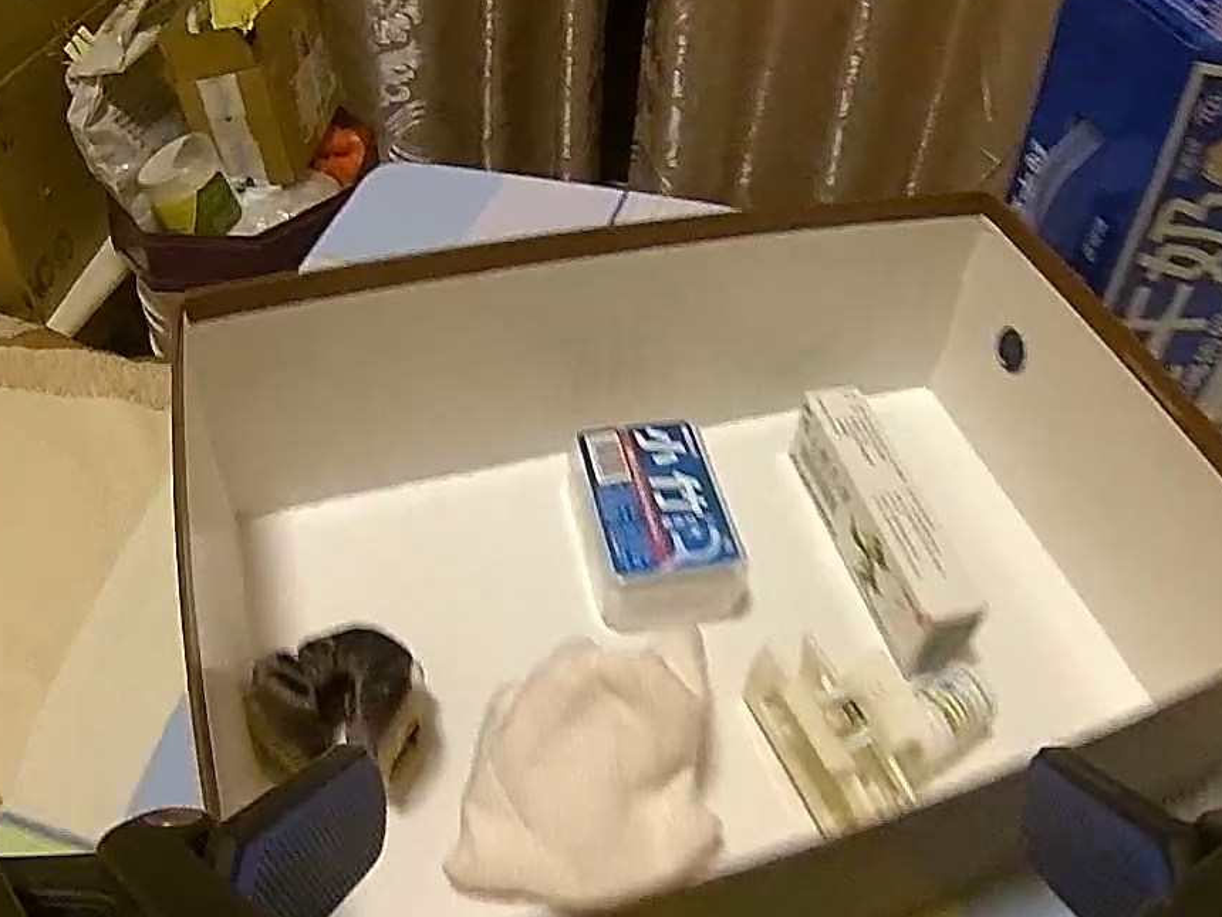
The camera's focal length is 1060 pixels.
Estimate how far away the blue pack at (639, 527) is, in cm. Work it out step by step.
Actual size ~ 5.4 cm
Edges: (588, 538), (726, 509)
Size in the image = sqrt((726 - 588)**2 + (538 - 509)**2) = 141 px
Distance from the camera = focal length * actual size / size in the image = 1060 * 5.4 / 141 = 40.6 cm
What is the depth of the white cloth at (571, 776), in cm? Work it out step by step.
Actual size ~ 7.9 cm
Edges: (465, 785), (710, 765)
Size in the image = sqrt((710 - 465)**2 + (785 - 765)**2) = 246 px
Distance from the camera = focal length * actual size / size in the image = 1060 * 7.9 / 246 = 34.0 cm
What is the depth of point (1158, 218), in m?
0.40
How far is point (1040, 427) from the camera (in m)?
0.44
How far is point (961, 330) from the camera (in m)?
0.48
